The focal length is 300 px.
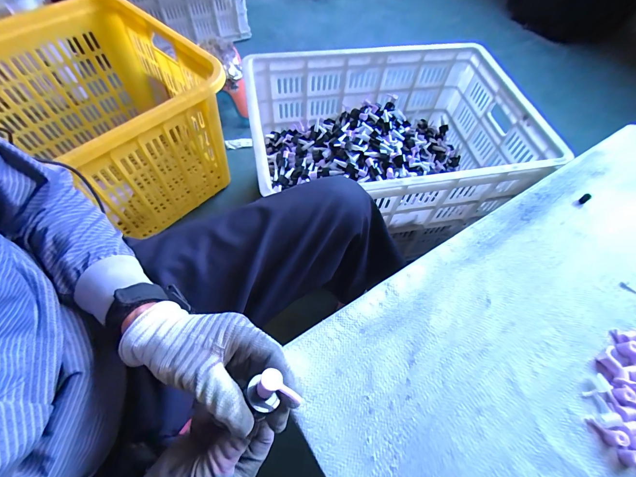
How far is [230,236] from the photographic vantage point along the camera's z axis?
0.413 m

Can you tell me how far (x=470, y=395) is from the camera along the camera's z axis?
1.244ft

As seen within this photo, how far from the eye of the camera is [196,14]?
4.449 feet

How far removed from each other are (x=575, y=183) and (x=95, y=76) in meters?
1.382

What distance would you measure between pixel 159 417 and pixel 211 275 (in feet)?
0.545

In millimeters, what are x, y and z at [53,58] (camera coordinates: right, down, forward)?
(-789, -537, 910)

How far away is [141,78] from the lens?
104.9 centimetres

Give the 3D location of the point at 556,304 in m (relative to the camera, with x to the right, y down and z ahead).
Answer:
(0.362, 0.100, 0.450)

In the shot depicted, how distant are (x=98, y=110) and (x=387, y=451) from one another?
1.320 m

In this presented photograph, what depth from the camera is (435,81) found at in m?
0.910

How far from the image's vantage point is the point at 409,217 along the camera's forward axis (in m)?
0.738

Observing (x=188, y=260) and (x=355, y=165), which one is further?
(x=355, y=165)

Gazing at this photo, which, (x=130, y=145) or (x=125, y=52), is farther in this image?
(x=125, y=52)

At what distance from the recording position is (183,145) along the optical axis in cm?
79.5

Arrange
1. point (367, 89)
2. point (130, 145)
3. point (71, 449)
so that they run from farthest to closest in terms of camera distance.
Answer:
point (367, 89) > point (130, 145) > point (71, 449)

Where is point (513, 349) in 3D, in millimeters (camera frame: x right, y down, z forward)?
(272, 155, 412)

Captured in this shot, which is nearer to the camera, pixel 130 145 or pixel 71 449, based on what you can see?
pixel 71 449

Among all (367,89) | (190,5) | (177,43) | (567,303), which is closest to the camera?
(567,303)

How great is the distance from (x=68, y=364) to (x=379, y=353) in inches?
13.17

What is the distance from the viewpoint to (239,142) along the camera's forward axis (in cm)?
117.1

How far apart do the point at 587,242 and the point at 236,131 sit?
118.2 centimetres

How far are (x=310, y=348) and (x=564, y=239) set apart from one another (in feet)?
1.538

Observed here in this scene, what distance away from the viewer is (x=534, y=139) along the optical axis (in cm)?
70.8
